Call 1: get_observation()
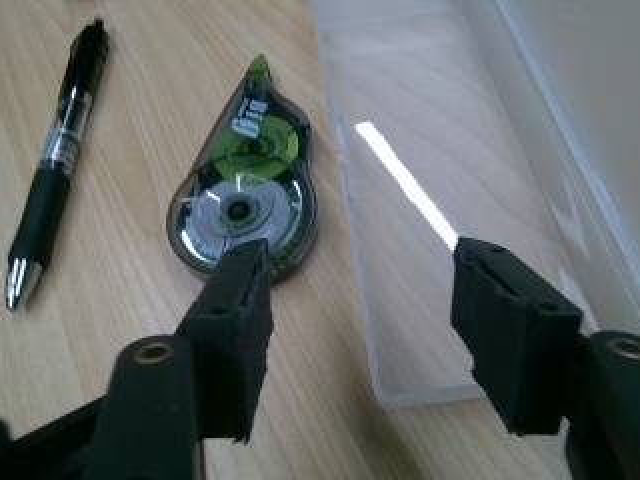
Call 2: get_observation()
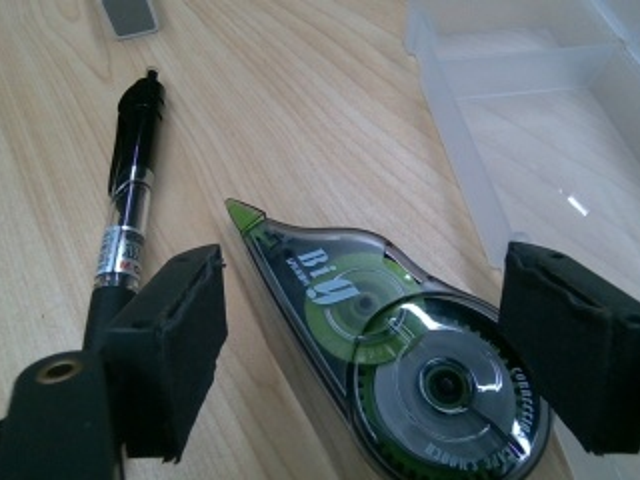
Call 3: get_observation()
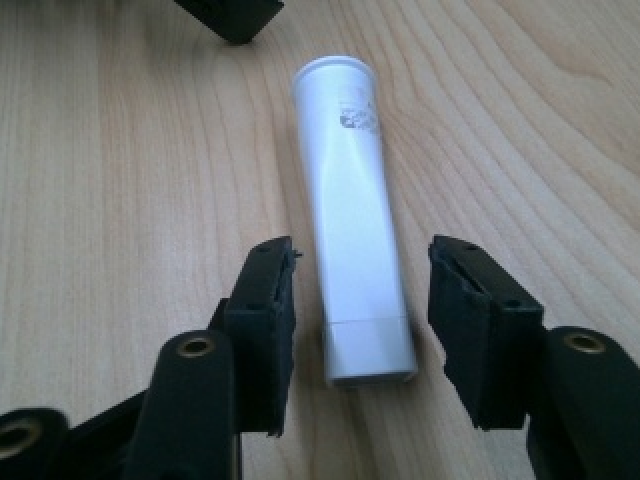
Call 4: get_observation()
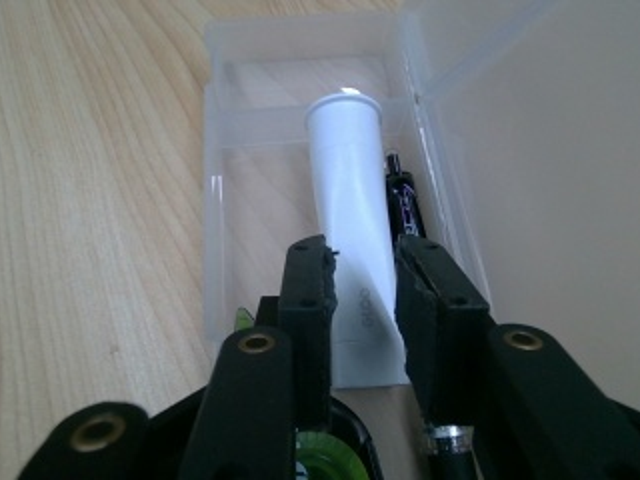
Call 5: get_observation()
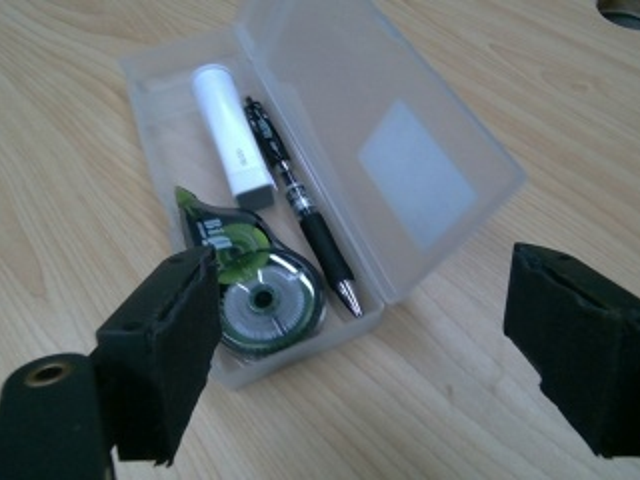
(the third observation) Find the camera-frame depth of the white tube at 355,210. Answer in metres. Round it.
0.11 metres
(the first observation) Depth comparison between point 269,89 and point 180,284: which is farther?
Point 269,89
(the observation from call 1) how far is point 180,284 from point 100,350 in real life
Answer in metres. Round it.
0.03 metres
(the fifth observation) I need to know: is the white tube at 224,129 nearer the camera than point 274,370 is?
No
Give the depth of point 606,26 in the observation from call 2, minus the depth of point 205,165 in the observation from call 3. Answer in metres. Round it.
0.03 metres
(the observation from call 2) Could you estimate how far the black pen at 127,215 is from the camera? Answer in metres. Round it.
0.13 metres
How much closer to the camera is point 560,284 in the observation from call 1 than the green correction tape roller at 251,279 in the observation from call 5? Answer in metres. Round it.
0.05 metres
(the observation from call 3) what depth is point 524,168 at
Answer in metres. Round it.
0.14 metres
